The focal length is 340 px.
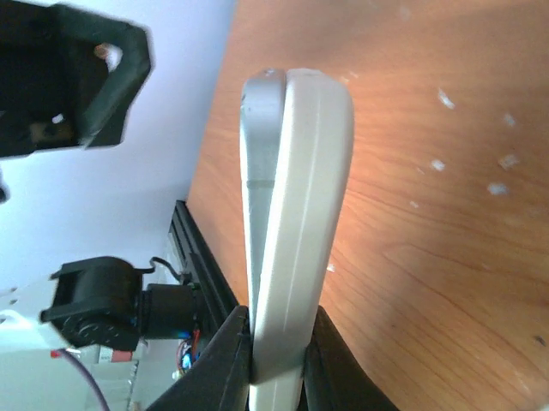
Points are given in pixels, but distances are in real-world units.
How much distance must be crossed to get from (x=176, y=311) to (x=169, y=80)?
412mm

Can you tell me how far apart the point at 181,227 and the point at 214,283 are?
0.739 ft

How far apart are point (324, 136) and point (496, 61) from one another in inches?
4.95

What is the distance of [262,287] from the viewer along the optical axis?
0.211ft

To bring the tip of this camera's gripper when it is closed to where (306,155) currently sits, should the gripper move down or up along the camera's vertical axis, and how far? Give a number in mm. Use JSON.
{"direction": "up", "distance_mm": 40}

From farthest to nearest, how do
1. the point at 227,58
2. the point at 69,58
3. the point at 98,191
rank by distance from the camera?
1. the point at 98,191
2. the point at 227,58
3. the point at 69,58

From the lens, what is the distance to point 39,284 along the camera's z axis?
0.332m

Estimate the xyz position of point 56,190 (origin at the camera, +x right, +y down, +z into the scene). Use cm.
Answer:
(-38.0, -2.3, 57.9)

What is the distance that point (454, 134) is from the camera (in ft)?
0.483

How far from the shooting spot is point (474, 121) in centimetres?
14.0

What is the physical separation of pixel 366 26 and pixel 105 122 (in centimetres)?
16.9

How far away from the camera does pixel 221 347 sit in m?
0.067

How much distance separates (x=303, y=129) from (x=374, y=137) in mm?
151

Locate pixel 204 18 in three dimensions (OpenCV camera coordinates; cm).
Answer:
(-12.1, -32.4, 58.1)

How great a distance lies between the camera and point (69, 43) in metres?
0.156

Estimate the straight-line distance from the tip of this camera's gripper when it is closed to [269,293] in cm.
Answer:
3.6

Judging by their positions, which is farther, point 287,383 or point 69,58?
point 69,58

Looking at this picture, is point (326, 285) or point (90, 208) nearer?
point (326, 285)

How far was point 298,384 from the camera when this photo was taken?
0.075 metres

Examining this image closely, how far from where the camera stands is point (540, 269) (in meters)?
0.111

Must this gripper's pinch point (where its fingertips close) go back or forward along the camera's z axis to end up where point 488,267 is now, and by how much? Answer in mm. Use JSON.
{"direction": "forward", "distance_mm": 30}

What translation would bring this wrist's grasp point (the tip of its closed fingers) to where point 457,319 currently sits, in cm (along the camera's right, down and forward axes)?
(7.2, 1.4, 3.7)

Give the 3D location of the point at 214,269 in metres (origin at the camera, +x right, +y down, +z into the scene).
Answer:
(-0.070, 0.078, 0.399)

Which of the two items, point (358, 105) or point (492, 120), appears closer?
point (492, 120)

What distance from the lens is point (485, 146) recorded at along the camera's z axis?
0.439 feet

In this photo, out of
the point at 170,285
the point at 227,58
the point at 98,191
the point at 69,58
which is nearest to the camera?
the point at 69,58

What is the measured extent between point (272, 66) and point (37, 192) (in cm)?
47.7
